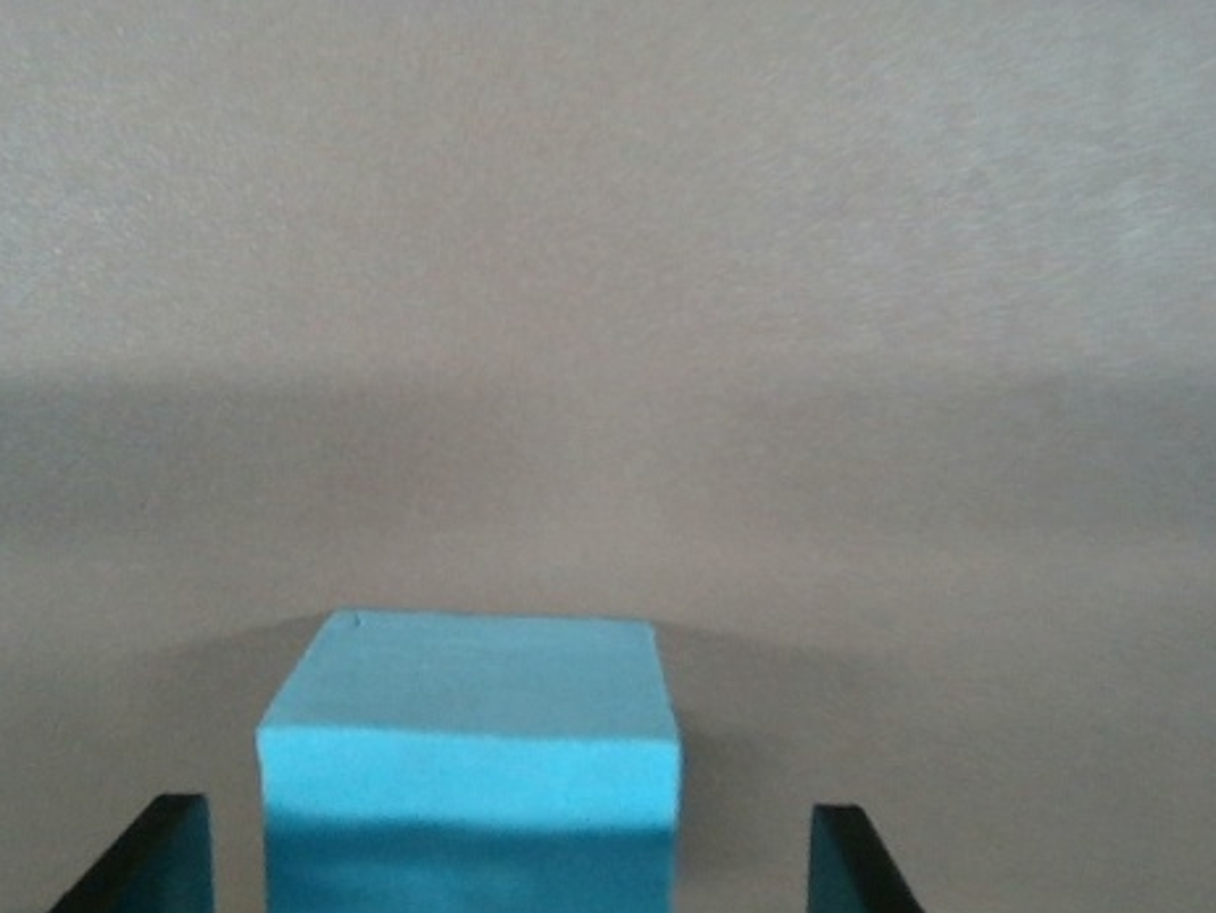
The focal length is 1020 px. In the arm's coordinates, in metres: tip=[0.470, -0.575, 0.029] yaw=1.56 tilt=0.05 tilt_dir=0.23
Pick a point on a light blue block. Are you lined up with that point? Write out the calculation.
Light blue block: pixel (472, 774)
Going straight down, the gripper lands at: (512, 857)
Gap right in the picture ≈ -0.003 m
Gap up in the picture ≈ 0.026 m
Picture right, in the arm's axes = (cos(yaw), sin(yaw)) = (cos(1.56), sin(1.56)) = (0.011, 1.000)
Picture up, in the arm's axes = (-sin(yaw), cos(yaw)) = (-1.000, 0.011)
Move = gap right × picture right + gap up × picture up = -0.003 × (0.011, 1.000) + 0.026 × (-1.000, 0.011) = (-0.026, -0.003) m
Goal = tip + move = (0.470, -0.575) + (-0.026, -0.003) = (0.444, -0.578) m
Distance to move = √((-0.026)² + (-0.003)²) = 0.026 m
Lined up (within 0.02 m)? 0.026 ≥ 0.02, so no
